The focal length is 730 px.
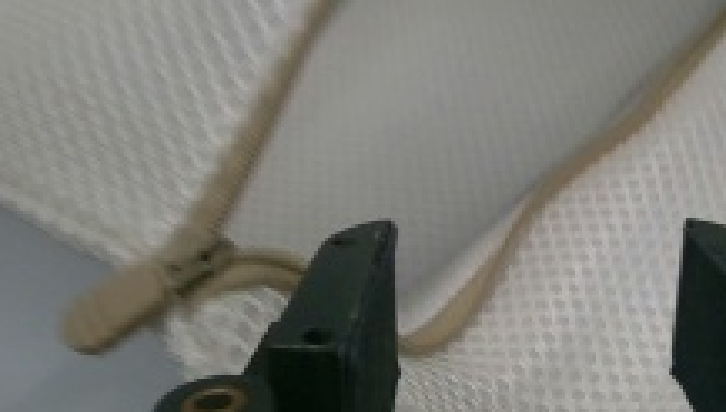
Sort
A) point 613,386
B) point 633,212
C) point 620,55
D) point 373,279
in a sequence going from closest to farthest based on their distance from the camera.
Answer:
point 373,279 → point 613,386 → point 633,212 → point 620,55

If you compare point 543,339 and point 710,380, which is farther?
point 543,339

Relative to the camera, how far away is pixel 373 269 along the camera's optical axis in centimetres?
8.6

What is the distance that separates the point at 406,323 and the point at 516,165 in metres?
0.055

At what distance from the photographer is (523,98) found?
20.5 cm

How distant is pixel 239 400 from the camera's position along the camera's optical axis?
6.8 centimetres

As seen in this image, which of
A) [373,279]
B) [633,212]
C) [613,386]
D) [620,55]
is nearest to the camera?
[373,279]

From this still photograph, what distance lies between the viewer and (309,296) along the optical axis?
8.1cm

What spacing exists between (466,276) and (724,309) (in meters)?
0.089

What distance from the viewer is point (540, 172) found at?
0.186 meters

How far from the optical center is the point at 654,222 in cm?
17.1

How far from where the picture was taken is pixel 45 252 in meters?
0.192

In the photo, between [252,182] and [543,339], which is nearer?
[543,339]

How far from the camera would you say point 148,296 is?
11.2cm

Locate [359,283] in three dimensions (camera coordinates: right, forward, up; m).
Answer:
(0.000, 0.082, -0.009)

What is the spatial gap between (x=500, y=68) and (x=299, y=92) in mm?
59

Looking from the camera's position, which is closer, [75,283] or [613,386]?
[613,386]

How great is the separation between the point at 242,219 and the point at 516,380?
82 mm

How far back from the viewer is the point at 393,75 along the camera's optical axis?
8.56 inches

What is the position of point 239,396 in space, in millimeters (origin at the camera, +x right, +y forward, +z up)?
(-11, 69, -18)

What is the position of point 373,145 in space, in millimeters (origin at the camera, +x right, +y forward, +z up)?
(3, 200, 16)

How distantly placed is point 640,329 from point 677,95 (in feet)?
0.254
